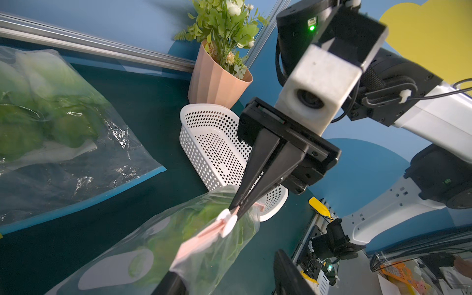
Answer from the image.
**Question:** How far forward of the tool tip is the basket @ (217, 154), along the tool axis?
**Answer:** 40.6 centimetres

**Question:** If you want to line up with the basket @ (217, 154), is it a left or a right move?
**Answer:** left

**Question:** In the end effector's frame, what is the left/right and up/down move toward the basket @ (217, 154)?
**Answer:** left 4.8 centimetres, down 12.9 centimetres

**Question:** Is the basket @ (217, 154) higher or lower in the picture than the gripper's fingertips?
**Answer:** higher

